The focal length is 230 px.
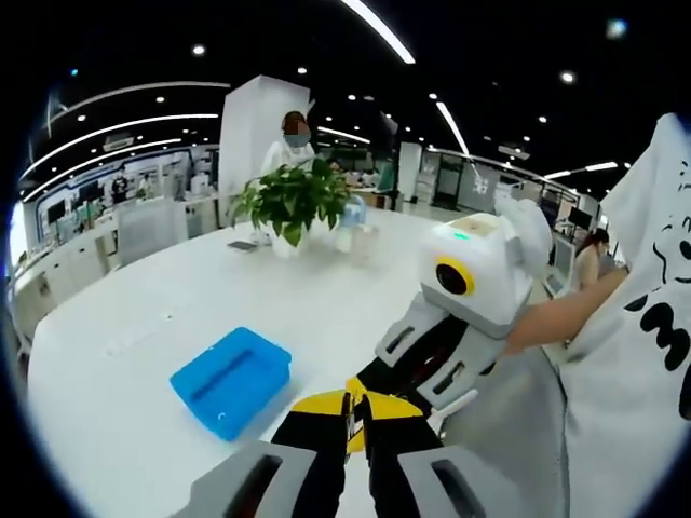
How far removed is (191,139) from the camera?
3.06m

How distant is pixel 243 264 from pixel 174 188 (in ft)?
9.51

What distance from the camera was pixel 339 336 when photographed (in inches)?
17.53

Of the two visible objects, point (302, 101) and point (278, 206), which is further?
point (302, 101)

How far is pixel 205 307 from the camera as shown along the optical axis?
0.47 meters

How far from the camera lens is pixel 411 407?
0.09 m

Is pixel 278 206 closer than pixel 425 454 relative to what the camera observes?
No

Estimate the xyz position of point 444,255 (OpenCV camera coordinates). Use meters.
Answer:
(0.047, -0.013, 0.118)

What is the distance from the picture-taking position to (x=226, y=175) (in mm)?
2715

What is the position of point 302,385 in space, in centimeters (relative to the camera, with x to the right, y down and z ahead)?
(-8.8, 17.1, 32.9)

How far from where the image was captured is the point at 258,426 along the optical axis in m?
0.25

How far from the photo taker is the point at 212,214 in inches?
122.27

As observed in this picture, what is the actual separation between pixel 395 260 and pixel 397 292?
22.4cm

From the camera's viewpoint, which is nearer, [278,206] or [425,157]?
[278,206]

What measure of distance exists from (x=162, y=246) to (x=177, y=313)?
1276 millimetres

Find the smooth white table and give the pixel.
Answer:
(131, 357)

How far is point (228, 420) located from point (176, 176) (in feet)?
11.58

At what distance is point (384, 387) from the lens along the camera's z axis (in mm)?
149
